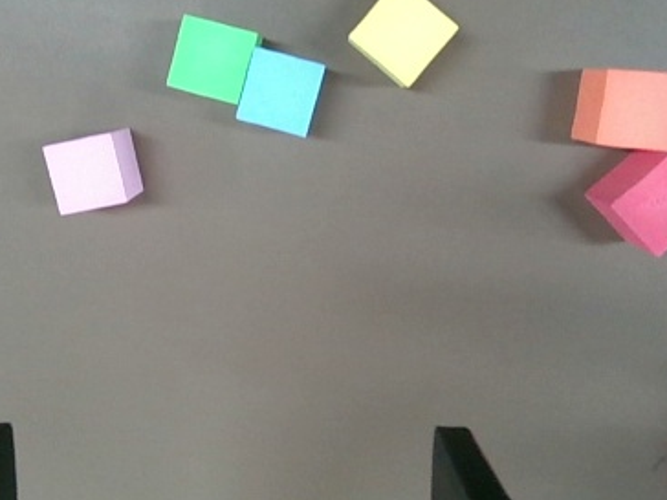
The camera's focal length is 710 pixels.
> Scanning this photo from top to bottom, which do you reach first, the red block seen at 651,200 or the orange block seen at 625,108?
the orange block
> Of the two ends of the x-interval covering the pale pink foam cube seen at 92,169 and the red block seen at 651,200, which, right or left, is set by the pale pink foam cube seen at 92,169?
left
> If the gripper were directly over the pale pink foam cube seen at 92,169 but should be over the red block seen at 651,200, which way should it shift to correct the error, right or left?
right
